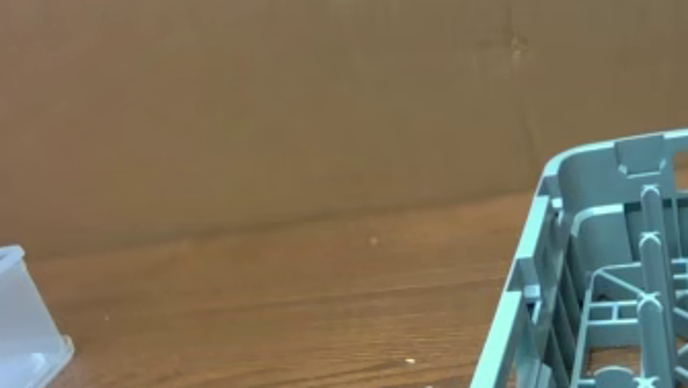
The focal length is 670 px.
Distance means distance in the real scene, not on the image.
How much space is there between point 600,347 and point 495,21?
31.3 centimetres

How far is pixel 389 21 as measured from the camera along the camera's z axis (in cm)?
61.1

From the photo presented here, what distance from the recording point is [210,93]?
0.723 meters

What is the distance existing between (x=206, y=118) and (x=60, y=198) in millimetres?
268

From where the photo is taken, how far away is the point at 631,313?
0.371m

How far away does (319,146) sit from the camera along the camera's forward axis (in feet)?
2.281

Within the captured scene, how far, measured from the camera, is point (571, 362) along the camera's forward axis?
0.345 m

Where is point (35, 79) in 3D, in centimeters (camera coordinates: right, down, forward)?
(-33.8, -12.5, 81.2)

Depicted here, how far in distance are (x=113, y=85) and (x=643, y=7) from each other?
1.786 feet

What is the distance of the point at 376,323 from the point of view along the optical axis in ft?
1.621

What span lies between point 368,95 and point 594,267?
1.005 ft

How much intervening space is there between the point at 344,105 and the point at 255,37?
10.5 centimetres

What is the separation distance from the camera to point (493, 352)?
24.3cm

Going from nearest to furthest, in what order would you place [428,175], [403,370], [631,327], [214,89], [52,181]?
[631,327], [403,370], [428,175], [214,89], [52,181]

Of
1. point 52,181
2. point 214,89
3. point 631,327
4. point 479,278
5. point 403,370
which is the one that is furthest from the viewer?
point 52,181

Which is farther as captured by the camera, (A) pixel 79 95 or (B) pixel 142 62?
(A) pixel 79 95

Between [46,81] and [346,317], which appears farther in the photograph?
[46,81]

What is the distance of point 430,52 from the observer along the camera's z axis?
0.608 m

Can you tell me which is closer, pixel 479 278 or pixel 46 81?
pixel 479 278

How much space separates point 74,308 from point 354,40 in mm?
397

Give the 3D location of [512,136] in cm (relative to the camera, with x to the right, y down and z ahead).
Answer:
(15.7, -5.3, 60.9)

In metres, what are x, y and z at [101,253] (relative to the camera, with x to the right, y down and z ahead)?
(-0.298, 0.077, 0.878)

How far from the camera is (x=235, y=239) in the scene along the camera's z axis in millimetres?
761
